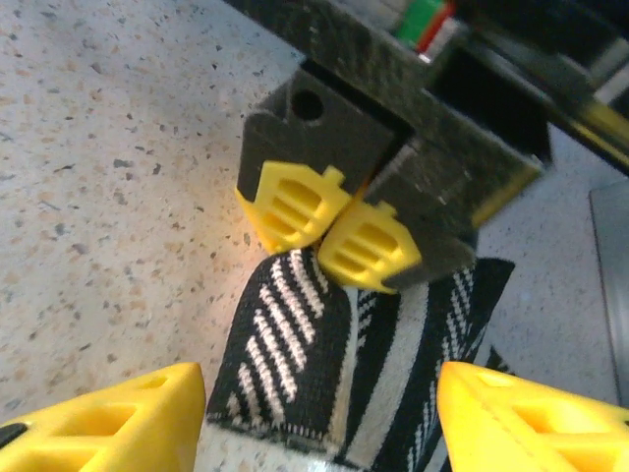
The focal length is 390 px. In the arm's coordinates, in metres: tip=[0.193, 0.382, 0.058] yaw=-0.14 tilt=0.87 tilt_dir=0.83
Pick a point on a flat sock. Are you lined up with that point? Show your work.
Flat sock: pixel (295, 343)
Where the gripper would land if it went straight down: (307, 380)
Error right in the picture: about -0.001 m
Error up in the picture: about 0.009 m
Picture right, in the arm's axes = (cos(yaw), sin(yaw)) = (cos(-0.14), sin(-0.14)) = (0.990, -0.140)
Picture up, in the arm's axes = (-sin(yaw), cos(yaw)) = (0.140, 0.990)
Move = error right * picture right + error up * picture up = -0.001 * (0.990, -0.140) + 0.009 * (0.140, 0.990) = (0.000, 0.009) m
New position = tip + move = (0.193, 0.382) + (0.000, 0.009) = (0.193, 0.391) m
Length of the move = sqrt(0.000^2 + 0.009^2) = 0.009 m
Lined up (within 0.02 m)? 0.009 < 0.02, so yes
